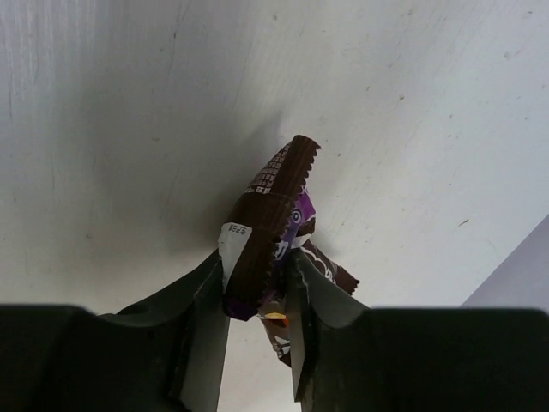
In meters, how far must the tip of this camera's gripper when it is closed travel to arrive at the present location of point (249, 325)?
0.082

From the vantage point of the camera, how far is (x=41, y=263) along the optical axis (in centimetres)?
11.3

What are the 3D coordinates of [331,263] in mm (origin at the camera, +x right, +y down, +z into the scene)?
(27, 25, 160)

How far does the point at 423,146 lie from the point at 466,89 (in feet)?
0.102

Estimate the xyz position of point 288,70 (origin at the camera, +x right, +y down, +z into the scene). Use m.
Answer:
(0.004, -0.045, 0.109)

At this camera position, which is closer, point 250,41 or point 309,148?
point 250,41

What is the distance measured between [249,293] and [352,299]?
4.0 cm

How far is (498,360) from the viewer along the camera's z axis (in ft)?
0.101

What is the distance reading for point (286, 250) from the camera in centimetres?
12.1

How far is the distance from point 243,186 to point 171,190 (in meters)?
0.028

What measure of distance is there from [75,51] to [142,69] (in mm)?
16

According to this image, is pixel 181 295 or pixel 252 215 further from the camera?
pixel 252 215

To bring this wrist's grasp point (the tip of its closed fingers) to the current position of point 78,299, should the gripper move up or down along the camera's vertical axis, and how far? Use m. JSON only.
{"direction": "down", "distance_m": 0.018}

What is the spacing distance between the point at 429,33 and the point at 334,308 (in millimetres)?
111

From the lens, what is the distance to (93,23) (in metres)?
0.078

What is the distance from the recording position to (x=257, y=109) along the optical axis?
0.113 metres

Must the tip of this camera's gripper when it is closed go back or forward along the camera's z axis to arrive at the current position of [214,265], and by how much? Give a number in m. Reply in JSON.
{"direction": "back", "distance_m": 0.040}

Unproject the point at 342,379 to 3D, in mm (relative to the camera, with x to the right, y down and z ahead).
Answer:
(10, 24, 47)

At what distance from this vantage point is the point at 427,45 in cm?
12.8

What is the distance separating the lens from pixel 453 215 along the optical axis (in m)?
0.242

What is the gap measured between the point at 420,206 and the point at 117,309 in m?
0.178

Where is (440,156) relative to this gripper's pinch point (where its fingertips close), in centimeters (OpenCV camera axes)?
(9.7, -4.6, 3.3)

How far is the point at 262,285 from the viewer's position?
0.114 meters

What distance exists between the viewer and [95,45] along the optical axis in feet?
0.265

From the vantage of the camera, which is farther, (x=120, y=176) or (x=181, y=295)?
(x=120, y=176)
